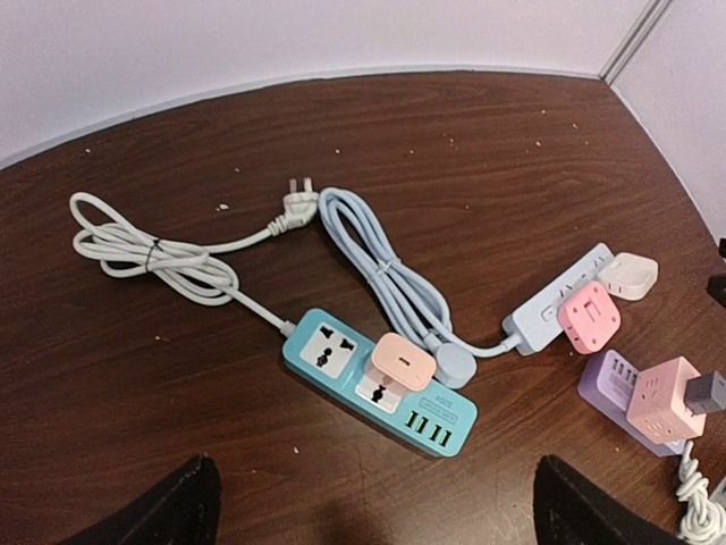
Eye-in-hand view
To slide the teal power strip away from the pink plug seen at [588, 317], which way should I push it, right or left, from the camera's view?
left

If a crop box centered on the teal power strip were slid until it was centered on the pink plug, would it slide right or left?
right

